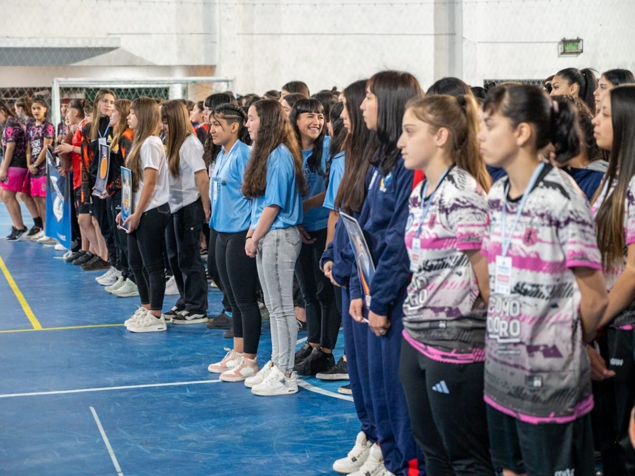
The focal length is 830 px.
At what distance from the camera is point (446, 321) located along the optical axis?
2.65m

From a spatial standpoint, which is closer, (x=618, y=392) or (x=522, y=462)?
(x=522, y=462)

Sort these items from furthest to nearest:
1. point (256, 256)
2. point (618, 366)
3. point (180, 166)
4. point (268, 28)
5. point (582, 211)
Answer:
1. point (268, 28)
2. point (180, 166)
3. point (256, 256)
4. point (618, 366)
5. point (582, 211)

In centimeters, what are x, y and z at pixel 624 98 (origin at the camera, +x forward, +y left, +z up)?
(279, -104, 47)

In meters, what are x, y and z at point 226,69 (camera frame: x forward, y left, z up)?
(15.74, 1.73, 3.19)

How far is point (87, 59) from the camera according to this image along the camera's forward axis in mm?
16225

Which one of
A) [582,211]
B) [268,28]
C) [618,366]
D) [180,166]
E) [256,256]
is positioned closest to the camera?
[582,211]

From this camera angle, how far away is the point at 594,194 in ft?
10.0

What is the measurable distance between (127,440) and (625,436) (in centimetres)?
245

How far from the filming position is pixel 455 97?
2.86 m

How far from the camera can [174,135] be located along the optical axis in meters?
6.28

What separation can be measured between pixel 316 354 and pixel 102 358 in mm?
1526

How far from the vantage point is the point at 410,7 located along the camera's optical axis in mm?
16037

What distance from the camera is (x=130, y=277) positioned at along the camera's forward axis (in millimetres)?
7898

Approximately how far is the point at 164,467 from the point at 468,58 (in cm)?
1334

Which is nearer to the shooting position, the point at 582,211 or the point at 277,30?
the point at 582,211

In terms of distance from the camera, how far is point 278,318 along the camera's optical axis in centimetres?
486

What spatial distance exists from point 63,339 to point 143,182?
133 cm

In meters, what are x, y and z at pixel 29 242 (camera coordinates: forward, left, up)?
(11.13, 3.84, -0.06)

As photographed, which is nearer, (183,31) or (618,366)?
(618,366)

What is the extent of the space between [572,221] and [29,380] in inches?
157

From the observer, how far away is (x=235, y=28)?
15838 mm

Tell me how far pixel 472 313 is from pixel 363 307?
82 centimetres
